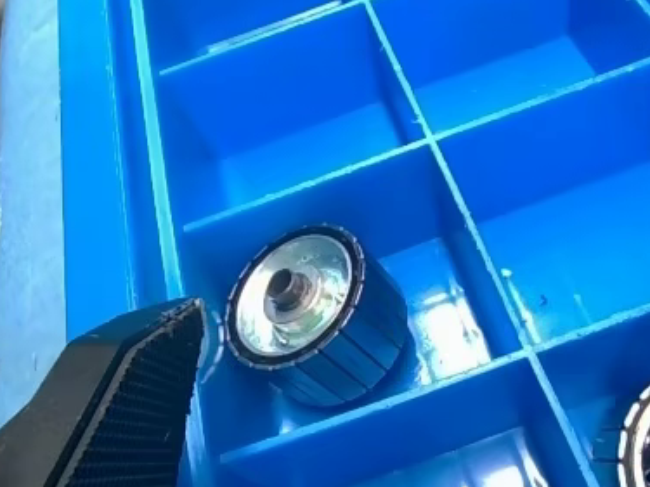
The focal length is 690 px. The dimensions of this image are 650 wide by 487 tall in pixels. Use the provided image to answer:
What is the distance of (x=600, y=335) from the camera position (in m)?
0.112

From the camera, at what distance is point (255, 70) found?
17.5 cm

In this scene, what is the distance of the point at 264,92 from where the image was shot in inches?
7.12

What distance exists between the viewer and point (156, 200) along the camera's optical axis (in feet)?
0.477

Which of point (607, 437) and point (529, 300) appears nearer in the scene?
point (607, 437)

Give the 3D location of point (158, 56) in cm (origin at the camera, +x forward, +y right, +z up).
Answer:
(17.9, -4.3, 4.9)

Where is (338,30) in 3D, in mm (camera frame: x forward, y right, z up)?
(172, 3, 54)

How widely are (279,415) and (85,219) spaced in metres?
0.058

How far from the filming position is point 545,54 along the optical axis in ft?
0.622

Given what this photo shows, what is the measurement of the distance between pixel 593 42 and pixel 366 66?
0.198 ft

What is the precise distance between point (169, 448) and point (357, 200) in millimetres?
77

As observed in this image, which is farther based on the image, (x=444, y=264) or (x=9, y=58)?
(x=9, y=58)

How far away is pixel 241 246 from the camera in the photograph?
0.150 meters

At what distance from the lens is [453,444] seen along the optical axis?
0.135 metres

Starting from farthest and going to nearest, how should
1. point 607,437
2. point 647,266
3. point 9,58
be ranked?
1. point 9,58
2. point 647,266
3. point 607,437

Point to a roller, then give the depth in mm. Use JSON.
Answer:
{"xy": [305, 314], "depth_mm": 136}

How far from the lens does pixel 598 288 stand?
0.152 m

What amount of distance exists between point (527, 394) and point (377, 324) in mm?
33
